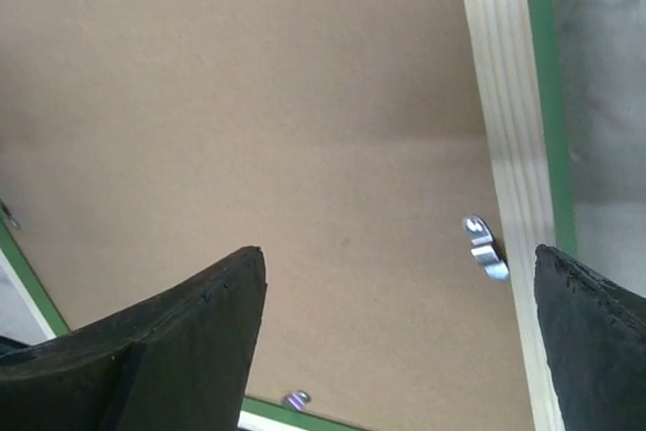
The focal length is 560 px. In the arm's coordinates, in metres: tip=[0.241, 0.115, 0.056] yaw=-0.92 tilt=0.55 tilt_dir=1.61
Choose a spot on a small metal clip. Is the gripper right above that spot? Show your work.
Small metal clip: pixel (488, 254)
Spot straight below the gripper: (451, 193)
Error right in the image ≈ 0.015 m
Error up in the image ≈ -0.019 m
Image right, in the arm's axes = (cos(yaw), sin(yaw)) = (cos(-0.92), sin(-0.92)) = (0.606, -0.796)
Image up, in the arm's axes = (-sin(yaw), cos(yaw)) = (0.796, 0.606)
Move = error right × image right + error up × image up = 0.015 × (0.606, -0.796) + (-0.019) × (0.796, 0.606) = (-0.006, -0.023) m
Goal = tip + move = (0.241, 0.115) + (-0.006, -0.023) = (0.235, 0.092) m
Length of the move = √((-0.006)² + (-0.023)²) = 0.024 m
Lined up (within 0.02 m)? 0.024 ≥ 0.02, so no
